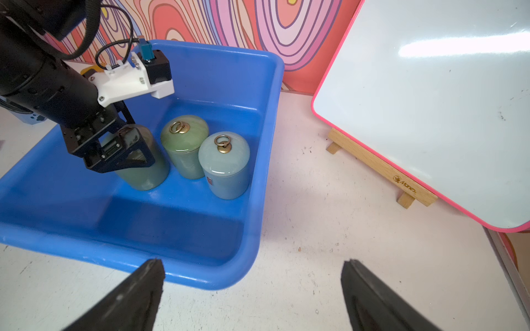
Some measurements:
> Sideways adjustment for the basket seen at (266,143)?
0.4 inches to the right
> Sideways adjustment for the green canister seen at (186,143)?
4.5 inches to the left
> Sideways adjustment for the dark canister seen at (146,175)?
7.6 inches to the left
> By how much should the gripper move forward to bring its tips level with the green canister seen at (186,143)?
approx. 8.5 inches
> How far is the basket beyond where the jaws currently end, along the gripper axis?
approx. 7.1 inches
